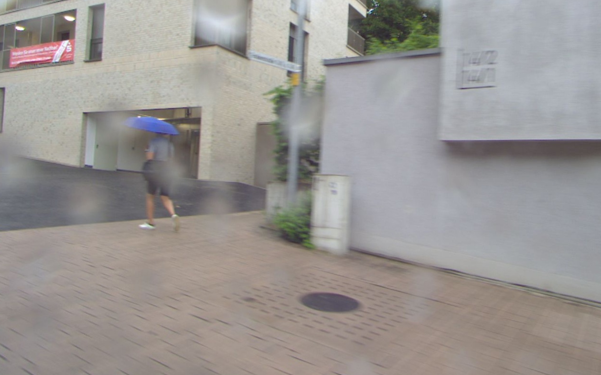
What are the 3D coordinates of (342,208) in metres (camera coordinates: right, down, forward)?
(0.67, 0.31, 7.33)

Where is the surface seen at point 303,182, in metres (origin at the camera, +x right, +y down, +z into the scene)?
(0.06, -0.09, 8.60)

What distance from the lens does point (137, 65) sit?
19.5 metres

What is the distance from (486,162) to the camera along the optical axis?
6.62 m

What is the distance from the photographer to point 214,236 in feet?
25.3

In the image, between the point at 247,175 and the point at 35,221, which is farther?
the point at 247,175

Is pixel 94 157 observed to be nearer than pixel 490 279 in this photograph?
No

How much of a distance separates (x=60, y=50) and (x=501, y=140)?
857 inches

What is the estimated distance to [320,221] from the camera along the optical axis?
297 inches

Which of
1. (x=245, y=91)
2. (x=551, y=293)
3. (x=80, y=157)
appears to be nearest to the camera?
(x=551, y=293)

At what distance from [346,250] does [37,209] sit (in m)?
6.18

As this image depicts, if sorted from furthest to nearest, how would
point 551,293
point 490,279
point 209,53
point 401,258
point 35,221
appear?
1. point 209,53
2. point 35,221
3. point 401,258
4. point 490,279
5. point 551,293

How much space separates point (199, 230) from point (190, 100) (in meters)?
10.6

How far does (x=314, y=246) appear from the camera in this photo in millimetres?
7575

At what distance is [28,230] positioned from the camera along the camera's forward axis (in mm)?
7392

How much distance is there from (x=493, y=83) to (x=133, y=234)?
5799 millimetres

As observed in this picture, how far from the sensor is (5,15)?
24.8m

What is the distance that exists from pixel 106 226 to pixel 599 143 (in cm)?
758

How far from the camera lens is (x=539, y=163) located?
6.20 metres

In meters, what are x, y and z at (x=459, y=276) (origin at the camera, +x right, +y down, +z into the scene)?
(2.31, 1.25, 6.67)

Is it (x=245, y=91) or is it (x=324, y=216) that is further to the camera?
(x=245, y=91)

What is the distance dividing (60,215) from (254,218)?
3.60 metres

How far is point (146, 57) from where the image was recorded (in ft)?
63.1
